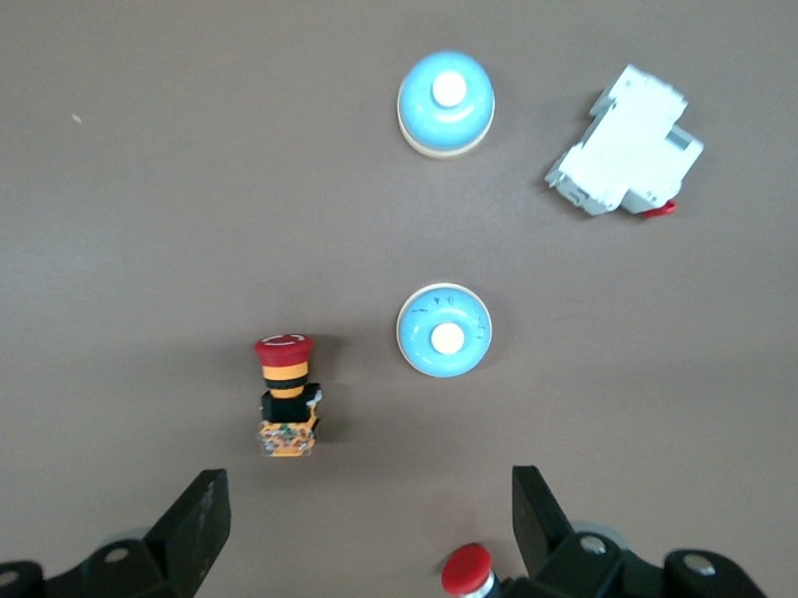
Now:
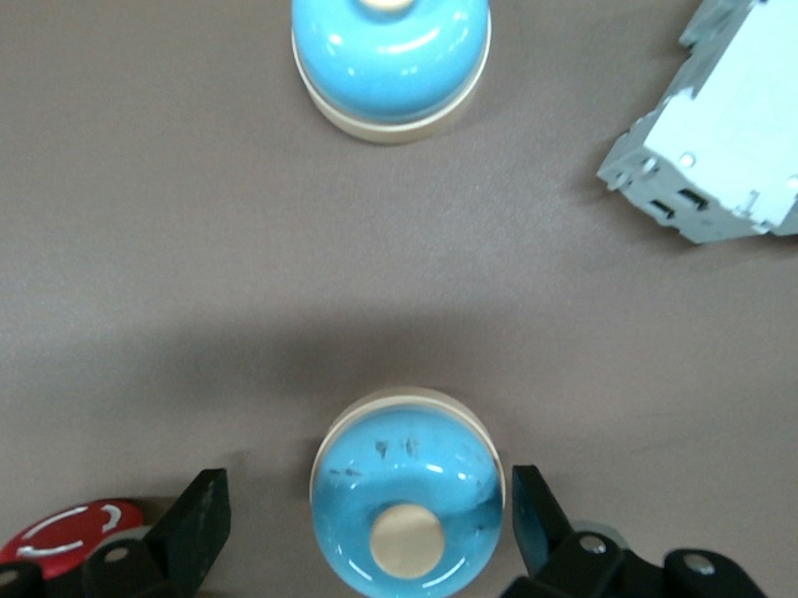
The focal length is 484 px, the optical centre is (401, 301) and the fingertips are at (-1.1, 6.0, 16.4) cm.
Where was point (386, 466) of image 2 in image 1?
[438, 307]
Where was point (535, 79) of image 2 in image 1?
[516, 129]
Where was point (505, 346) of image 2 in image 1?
[494, 263]
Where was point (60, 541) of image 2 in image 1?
[282, 342]
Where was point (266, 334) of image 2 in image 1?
[376, 252]
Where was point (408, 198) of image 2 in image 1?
[449, 187]
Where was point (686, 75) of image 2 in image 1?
[588, 132]
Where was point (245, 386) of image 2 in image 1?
[365, 278]
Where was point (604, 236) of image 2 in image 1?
[546, 210]
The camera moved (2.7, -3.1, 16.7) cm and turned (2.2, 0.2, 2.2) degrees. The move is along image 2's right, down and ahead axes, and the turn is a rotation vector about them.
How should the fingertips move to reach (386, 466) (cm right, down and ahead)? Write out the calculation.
Match in image 1: (438, 307)
Lens distortion: small
With the camera's turn undone = (438, 307) rotated by (-2.2, -0.2, -2.2) degrees = (437, 324)
Parallax in y = 324 - 466 = -142 px
Pixels from centre = 324 - 301 = 23 px
Depth = (focal length · move down - pixels from centre · move ahead) / parallax = (484 · (-3.1) - 23 · 16.7) / (-142) = (-1500.4 - 384.1) / (-142) = -1884.5 / (-142) = 13.3 cm
Right of the camera = (x - centre x) · depth / focal length = (386 - 401) · 13.3 / 484 = -0.4 cm
Down from the camera = (y - centre y) · depth / focal length = (466 - 301) · 13.3 / 484 = 4.5 cm
Offset = (right, down, depth) - fingertips = (-0.4, 4.5, 13.3) - (-1.1, 6.0, 16.4) = (0.7, -1.5, -3.1) cm
Between the fingers? maybe
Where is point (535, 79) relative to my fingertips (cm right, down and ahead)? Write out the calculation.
Match in image 1: (516, 129)
Lens distortion: small
With the camera's turn undone = (516, 129) rotated by (-2.2, -0.2, -2.2) degrees = (507, 146)
Parallax in y = 146 - 79 = 67 px
Pixels from centre = 146 - 301 = -155 px
Depth = (focal length · move down - pixels from centre · move ahead) / parallax = (484 · (-3.1) - (-155) · 16.7) / 67 = (-1500.4 - (-2588.5)) / 67 = 1088.1 / 67 = 16.2 cm
Right of the camera = (x - centre x) · depth / focal length = (535 - 401) · 16.2 / 484 = 4.5 cm
Down from the camera = (y - centre y) · depth / focal length = (79 - 301) · 16.2 / 484 = -7.4 cm
Offset = (right, down, depth) - fingertips = (4.5, -7.4, 16.2) - (-1.1, 6.0, 16.4) = (5.6, -13.4, -0.2) cm
Between the fingers? no
